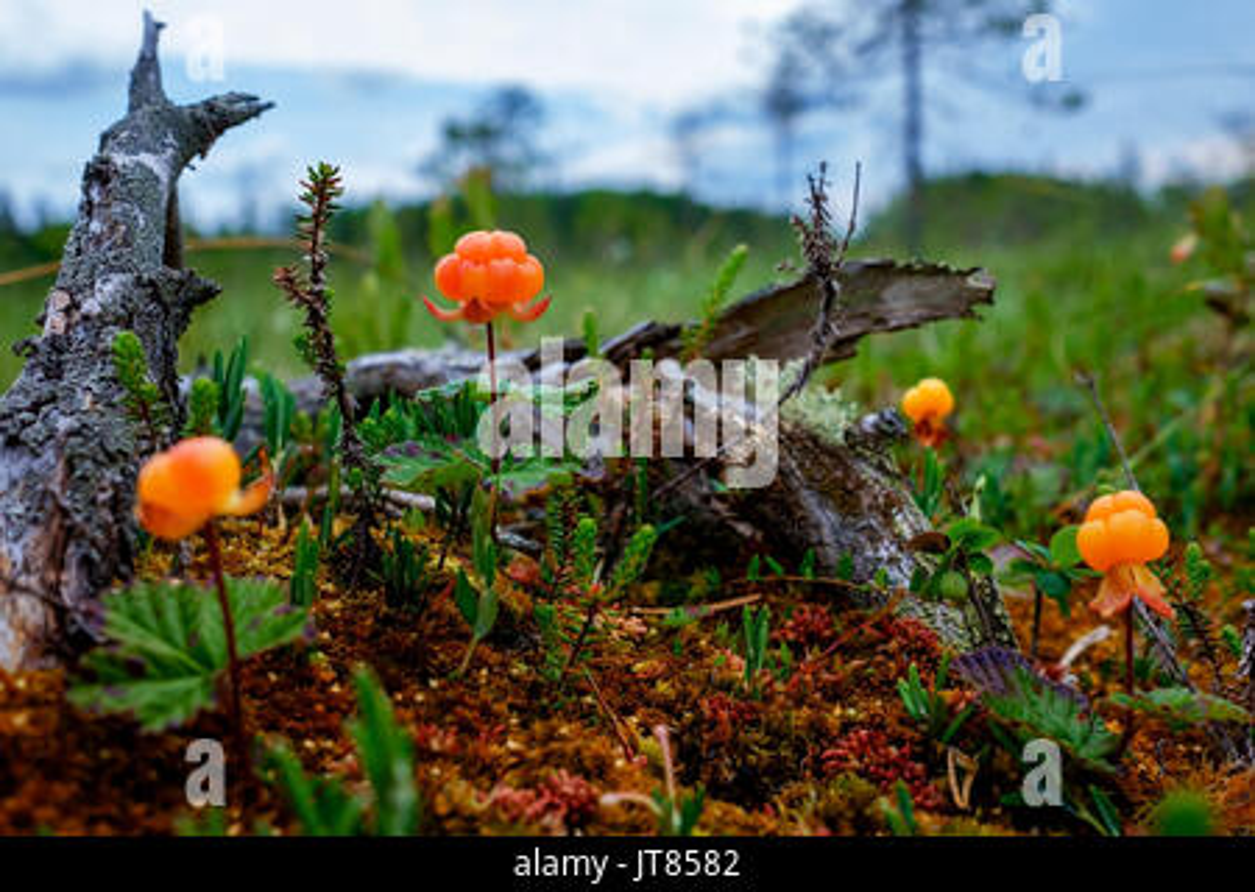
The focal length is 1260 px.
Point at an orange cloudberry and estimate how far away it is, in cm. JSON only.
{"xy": [196, 489], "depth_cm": 17.2}
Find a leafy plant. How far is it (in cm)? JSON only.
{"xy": [324, 347], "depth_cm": 22.6}
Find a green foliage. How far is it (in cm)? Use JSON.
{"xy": [179, 648], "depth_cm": 19.1}
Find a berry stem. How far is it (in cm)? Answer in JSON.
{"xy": [230, 653], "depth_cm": 18.9}
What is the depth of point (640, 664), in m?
0.248
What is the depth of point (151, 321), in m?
0.244
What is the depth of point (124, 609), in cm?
19.0
